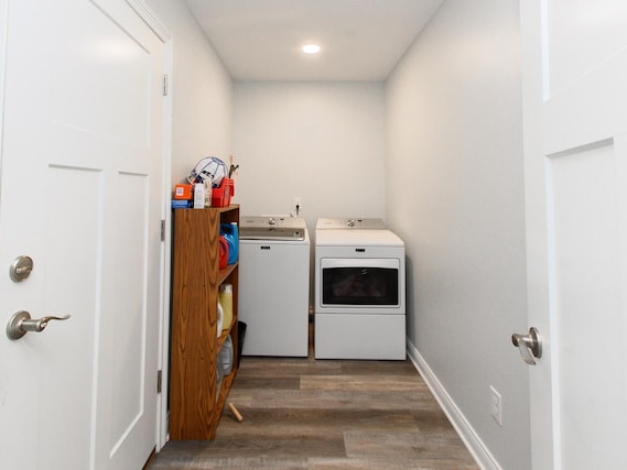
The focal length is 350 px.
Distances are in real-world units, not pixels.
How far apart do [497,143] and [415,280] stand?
1.34 m

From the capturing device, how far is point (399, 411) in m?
2.01

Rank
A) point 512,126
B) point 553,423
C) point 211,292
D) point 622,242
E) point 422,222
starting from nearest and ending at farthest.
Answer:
point 622,242 → point 553,423 → point 512,126 → point 211,292 → point 422,222

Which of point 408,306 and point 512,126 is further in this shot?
point 408,306

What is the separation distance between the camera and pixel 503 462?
145 cm

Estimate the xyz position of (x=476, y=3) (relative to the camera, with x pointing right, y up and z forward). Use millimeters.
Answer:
(767, 1091, 1681)

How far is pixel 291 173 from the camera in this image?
140 inches

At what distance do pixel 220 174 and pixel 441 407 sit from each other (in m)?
1.87

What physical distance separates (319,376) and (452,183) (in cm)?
152

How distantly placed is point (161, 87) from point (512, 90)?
1518 mm

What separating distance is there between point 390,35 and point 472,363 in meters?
2.22

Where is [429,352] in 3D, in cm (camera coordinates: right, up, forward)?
(76, -78, 235)

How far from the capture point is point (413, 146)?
2.65 metres

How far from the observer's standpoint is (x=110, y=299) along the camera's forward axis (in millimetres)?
1251

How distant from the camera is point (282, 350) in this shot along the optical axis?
2.70 m

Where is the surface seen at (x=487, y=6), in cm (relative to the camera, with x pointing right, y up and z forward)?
(76, 101, 157)

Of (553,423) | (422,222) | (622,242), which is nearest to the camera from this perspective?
(622,242)

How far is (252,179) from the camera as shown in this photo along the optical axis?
139 inches

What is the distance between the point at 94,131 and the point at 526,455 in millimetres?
1879

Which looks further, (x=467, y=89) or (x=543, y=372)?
(x=467, y=89)

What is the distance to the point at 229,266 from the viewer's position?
2.22 m

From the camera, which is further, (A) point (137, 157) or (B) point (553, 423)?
(A) point (137, 157)

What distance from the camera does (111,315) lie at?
4.14 ft
